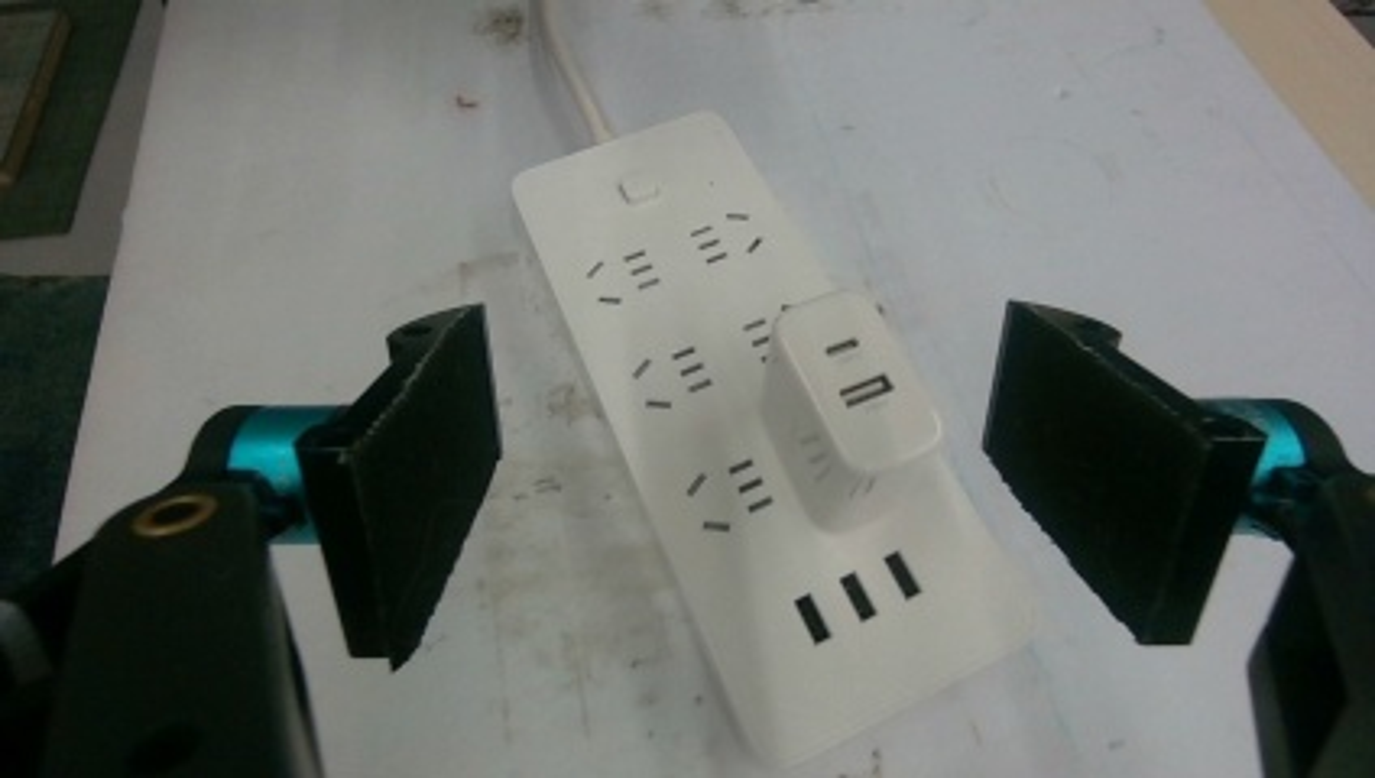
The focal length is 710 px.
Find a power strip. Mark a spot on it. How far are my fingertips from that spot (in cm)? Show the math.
Where the fingertips would meet: at (742, 429), depth ≈ 11.2 cm
Power strip: at (851, 585), depth ≈ 19.2 cm
Ahead = object depth - fingertip depth = 19.2 - 11.2 = 8.0 cm
Right of the fingertips ≈ 3.6 cm
Down from the fingertips ≈ 4.7 cm
Total distance = sqrt(ahead^2 + right^2 + down^2) = sqrt(8.0^2 + 3.6^2 + 4.7^2) = 10.0 cm
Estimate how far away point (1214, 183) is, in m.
0.290
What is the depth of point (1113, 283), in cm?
26.8
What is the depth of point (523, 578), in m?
0.224
